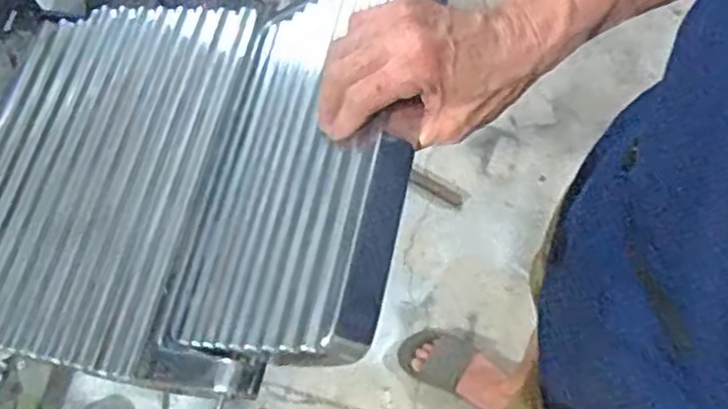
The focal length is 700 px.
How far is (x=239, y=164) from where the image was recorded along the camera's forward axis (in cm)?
59.1

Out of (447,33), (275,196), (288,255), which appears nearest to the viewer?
(447,33)

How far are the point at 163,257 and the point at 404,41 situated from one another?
301mm

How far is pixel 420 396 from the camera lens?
1.398 metres

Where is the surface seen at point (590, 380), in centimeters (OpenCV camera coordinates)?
(16.5, 12.9, 53.8)

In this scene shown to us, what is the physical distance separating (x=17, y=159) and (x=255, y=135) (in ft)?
0.911

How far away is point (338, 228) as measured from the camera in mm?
450

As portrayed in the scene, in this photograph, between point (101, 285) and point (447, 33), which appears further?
point (101, 285)

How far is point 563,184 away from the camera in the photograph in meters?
1.586

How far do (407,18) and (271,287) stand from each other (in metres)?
0.197

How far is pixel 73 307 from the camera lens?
1.972ft

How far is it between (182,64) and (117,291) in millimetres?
243

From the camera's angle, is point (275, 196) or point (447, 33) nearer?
point (447, 33)

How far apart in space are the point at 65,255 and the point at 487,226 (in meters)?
1.039

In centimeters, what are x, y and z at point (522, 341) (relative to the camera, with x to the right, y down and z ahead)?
(31.5, 27.6, 145.6)

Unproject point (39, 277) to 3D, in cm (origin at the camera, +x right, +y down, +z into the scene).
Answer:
(-29.7, 6.7, 62.2)

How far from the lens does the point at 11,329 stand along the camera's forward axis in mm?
603

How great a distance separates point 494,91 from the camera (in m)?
0.436

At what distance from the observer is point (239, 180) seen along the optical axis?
0.578 metres

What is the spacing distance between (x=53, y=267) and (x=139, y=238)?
89 millimetres

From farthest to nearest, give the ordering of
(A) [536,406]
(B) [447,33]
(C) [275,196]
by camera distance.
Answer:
(A) [536,406] → (C) [275,196] → (B) [447,33]

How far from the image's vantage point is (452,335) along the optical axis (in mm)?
1439

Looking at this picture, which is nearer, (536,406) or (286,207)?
(286,207)
